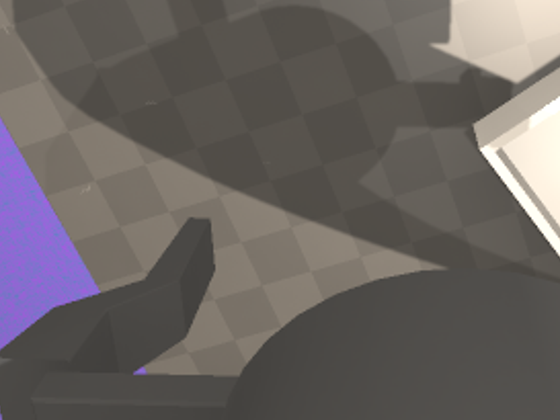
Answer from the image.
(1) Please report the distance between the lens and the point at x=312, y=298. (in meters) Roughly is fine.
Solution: Depth: 0.38 meters.
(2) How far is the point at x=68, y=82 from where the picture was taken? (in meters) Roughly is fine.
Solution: It's roughly 0.35 meters from the lens.
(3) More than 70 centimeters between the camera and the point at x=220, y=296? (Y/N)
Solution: N
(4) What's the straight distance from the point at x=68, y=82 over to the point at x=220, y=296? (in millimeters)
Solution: Straight line: 140 millimeters.
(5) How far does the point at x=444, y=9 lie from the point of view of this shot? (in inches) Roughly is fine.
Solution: The point at x=444, y=9 sits about 12 inches away.
